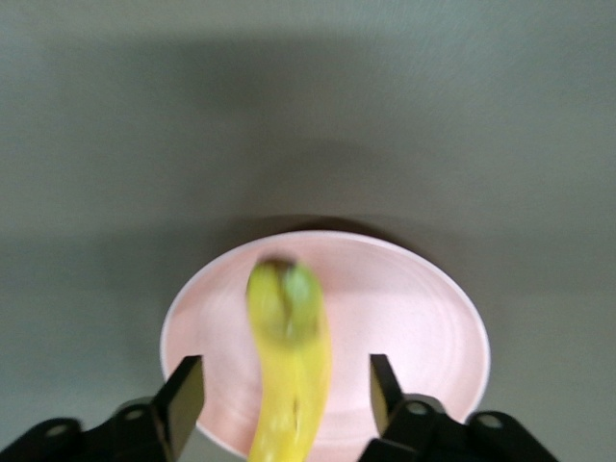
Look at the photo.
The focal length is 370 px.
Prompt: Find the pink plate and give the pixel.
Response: (x=414, y=318)

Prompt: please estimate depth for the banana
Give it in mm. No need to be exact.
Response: In camera coordinates, the banana has a depth of 204mm.

